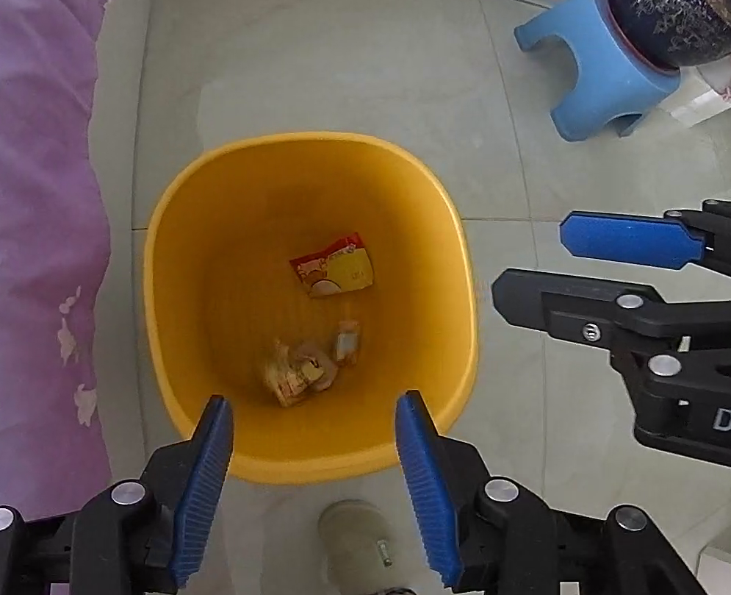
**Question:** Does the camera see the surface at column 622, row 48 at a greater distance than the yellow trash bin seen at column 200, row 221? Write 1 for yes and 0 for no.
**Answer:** 1

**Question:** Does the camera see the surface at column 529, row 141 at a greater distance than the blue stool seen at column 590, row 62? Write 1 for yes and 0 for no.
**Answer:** 1

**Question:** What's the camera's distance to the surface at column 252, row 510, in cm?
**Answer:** 60.5

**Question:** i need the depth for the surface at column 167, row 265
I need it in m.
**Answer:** 0.285

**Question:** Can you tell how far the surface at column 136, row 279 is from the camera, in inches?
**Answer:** 23.2

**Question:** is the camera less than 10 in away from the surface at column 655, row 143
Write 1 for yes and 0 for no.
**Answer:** 0

